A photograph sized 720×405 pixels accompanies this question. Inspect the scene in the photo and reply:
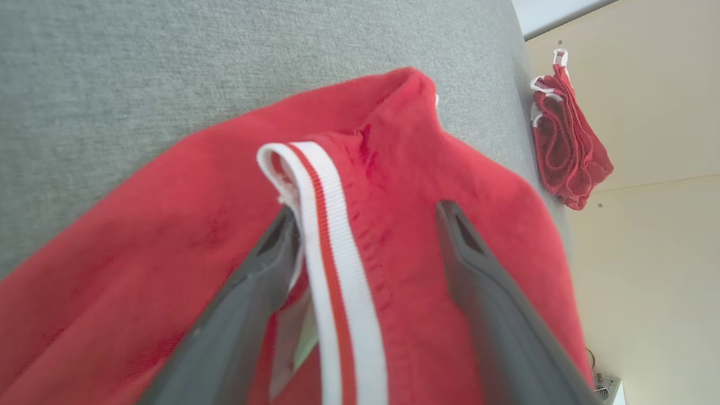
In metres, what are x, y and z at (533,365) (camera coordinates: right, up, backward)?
(0.032, -0.030, -0.058)

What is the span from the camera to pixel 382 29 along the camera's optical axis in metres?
0.21

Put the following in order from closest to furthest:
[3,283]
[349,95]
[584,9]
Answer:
1. [3,283]
2. [349,95]
3. [584,9]

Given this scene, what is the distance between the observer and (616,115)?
2.316ft

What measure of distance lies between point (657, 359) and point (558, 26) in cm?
93.2

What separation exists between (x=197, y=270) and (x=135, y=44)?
7.9cm

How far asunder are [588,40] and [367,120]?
1045 mm

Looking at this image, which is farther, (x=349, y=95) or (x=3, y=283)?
(x=349, y=95)

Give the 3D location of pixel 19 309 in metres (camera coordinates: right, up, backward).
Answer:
(-0.082, -0.026, -0.075)

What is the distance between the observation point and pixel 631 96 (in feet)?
2.25

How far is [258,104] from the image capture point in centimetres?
13.4

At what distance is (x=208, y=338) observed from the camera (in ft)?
0.21

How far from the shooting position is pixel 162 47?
11.2 centimetres

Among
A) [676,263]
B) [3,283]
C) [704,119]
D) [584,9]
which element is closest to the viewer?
[3,283]

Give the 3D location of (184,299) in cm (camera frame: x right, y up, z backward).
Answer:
(-5.2, -2.9, -9.5)

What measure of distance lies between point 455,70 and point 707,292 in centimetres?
80.4

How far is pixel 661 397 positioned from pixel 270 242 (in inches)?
40.80

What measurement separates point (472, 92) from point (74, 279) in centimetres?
29.6

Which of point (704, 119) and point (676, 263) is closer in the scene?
point (704, 119)

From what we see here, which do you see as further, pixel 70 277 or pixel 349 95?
pixel 349 95

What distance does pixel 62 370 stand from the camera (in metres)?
0.08

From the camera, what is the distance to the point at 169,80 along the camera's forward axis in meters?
0.11

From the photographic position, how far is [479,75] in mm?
313
